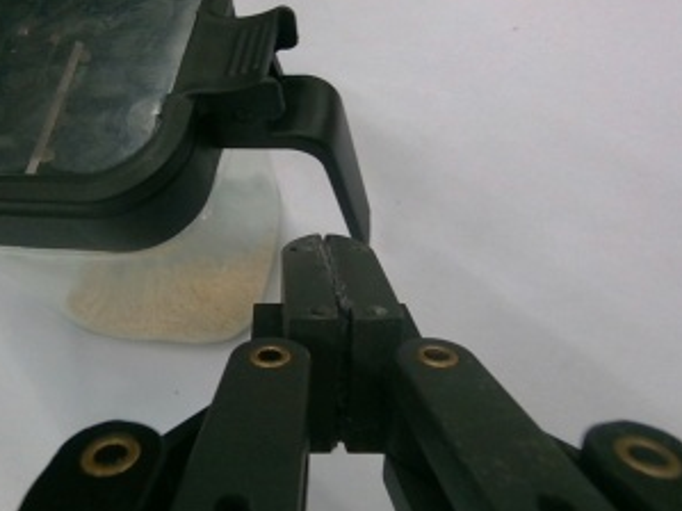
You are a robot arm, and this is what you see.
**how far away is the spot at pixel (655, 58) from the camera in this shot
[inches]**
8.2 inches from the camera.

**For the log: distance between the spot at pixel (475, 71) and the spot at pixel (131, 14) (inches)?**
Just about 5.8 inches.

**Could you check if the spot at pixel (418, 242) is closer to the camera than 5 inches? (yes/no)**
No.

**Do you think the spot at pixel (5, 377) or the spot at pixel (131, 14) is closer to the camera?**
the spot at pixel (131, 14)

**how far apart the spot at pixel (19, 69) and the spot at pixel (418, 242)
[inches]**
Around 5.0 inches.

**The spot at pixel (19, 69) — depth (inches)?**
Approximately 4.1 inches.

